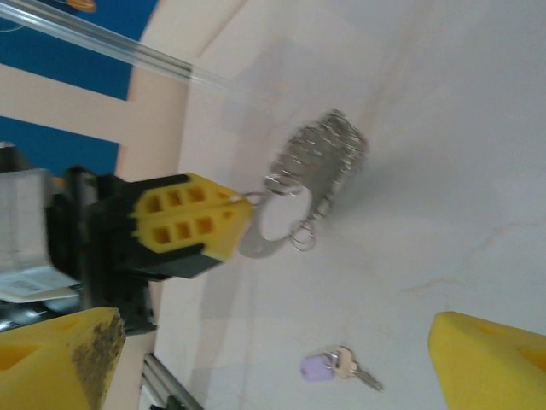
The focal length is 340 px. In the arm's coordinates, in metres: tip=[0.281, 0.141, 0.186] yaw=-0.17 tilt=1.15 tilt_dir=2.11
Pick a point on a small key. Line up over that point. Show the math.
Small key: pixel (345, 366)
Where the gripper would land: (531, 316)
Offset right in the picture ≈ -0.147 m
Offset up in the picture ≈ -0.046 m
Picture right, in the arm's axes = (cos(yaw), sin(yaw)) = (cos(-0.17), sin(-0.17)) = (0.986, -0.169)
Picture up, in the arm's axes = (-sin(yaw), cos(yaw)) = (0.169, 0.986)
Move = offset right * picture right + offset up * picture up = -0.147 * (0.986, -0.169) + (-0.046) * (0.169, 0.986) = (-0.153, -0.021) m
New position = tip + move = (0.281, 0.141) + (-0.153, -0.021) = (0.128, 0.120) m
Distance to move = sqrt((-0.153)^2 + (-0.021)^2) = 0.154 m
Lined up before moving (within 0.02 m)? 0.154 >= 0.02, so no
